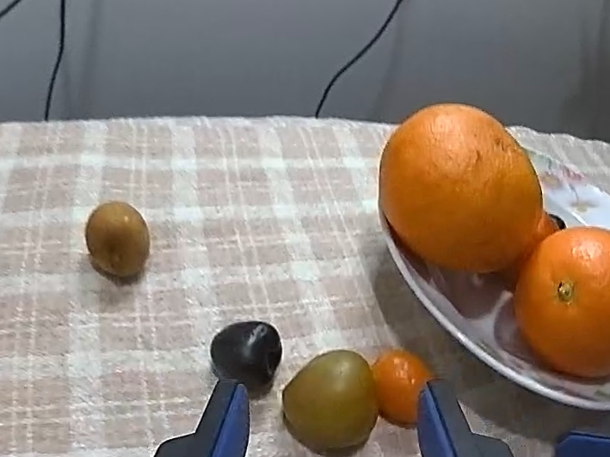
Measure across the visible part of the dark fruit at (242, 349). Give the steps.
Physical size: about 2.6 cm
Endpoints: (214, 336), (279, 367)
Size in the image = sqrt((279 - 214)^2 + (367 - 336)^2) = 72 px
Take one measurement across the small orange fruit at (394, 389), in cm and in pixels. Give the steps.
Physical size: about 2.8 cm
Endpoints: (384, 420), (408, 351)
Size in the image = sqrt((408 - 384)^2 + (420 - 351)^2) = 73 px
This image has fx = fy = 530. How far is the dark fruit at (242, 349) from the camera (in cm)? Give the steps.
Depth = focal length * physical size / size in the image = 530 * 2.6 / 72 = 19.1 cm
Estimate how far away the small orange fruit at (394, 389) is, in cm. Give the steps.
Depth = focal length * physical size / size in the image = 530 * 2.8 / 73 = 20.3 cm
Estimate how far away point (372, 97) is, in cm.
51.8
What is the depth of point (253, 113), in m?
0.488
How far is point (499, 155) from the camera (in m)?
0.194
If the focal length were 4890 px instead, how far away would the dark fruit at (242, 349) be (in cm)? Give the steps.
Depth = focal length * physical size / size in the image = 4890 * 2.6 / 72 = 176.6 cm
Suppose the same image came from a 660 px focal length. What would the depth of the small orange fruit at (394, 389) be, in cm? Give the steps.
Depth = focal length * physical size / size in the image = 660 * 2.8 / 73 = 25.3 cm
